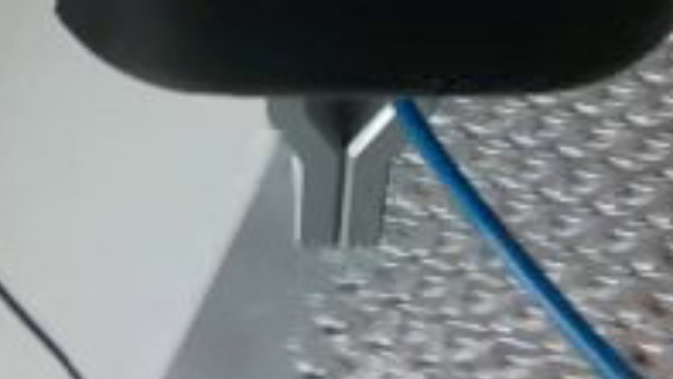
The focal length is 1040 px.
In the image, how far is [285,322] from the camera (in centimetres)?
42.0

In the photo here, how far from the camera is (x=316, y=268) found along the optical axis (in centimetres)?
42.8

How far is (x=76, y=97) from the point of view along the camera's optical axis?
141.4 centimetres

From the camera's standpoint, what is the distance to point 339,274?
42.4cm

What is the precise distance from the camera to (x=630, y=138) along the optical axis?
16.45 inches

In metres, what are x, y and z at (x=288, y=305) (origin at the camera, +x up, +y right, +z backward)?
(-0.048, -0.020, -0.424)

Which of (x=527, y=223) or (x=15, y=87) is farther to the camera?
(x=15, y=87)

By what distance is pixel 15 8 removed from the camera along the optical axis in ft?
5.026

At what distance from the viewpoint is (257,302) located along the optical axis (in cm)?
42.8

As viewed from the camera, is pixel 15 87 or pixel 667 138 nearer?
pixel 667 138

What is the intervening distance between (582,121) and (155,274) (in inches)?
34.81

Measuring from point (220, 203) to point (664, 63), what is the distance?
0.882m

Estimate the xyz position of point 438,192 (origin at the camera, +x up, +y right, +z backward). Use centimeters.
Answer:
(-0.1, 4.2, -43.0)

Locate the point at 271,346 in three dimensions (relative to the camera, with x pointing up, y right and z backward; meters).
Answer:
(-0.063, -0.026, -0.417)

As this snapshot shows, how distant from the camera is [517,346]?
38.9 cm

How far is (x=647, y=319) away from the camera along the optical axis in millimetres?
382

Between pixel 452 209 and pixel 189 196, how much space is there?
2.917 ft

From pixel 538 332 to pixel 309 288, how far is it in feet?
0.305

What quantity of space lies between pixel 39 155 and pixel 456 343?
1.087 meters

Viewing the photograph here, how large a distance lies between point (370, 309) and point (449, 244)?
0.041m
